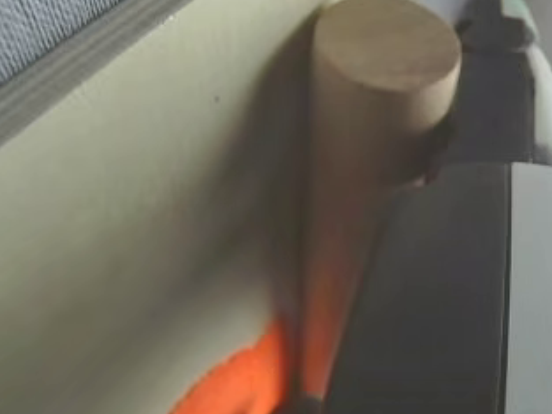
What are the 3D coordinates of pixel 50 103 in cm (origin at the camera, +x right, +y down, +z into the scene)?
(-2.3, -1.1, 6.6)

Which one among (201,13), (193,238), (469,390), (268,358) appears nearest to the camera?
(469,390)

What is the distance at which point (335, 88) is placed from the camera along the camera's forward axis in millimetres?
92

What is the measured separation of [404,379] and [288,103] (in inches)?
2.66

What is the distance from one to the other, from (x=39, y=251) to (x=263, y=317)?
0.090 m

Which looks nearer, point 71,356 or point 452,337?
point 452,337

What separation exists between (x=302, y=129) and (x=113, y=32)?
0.057 m

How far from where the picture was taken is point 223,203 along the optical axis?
0.107m

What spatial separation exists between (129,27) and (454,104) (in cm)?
5.1

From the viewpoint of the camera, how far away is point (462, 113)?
9.2 cm

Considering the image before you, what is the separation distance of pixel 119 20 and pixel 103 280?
0.036 meters

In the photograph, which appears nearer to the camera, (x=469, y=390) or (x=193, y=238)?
(x=469, y=390)

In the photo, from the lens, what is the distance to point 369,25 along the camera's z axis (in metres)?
0.095

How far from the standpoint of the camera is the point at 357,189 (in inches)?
4.00

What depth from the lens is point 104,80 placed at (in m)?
0.070

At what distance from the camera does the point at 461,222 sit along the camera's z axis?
0.221ft

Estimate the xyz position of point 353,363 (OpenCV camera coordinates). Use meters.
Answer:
(0.008, 0.017, 0.061)

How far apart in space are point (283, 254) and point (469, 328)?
9.3 cm

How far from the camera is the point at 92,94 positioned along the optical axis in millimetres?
69

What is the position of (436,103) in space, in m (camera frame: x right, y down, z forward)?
(0.026, -0.017, 0.090)

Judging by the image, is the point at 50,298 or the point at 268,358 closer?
the point at 50,298

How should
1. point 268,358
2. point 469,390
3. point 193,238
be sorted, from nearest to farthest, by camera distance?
point 469,390, point 193,238, point 268,358

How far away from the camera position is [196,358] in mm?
130
